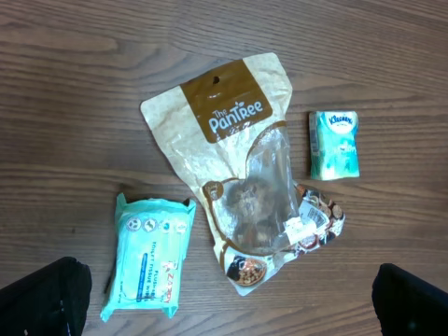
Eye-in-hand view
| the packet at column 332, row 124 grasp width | 0.048 m |
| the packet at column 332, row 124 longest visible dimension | 0.072 m |
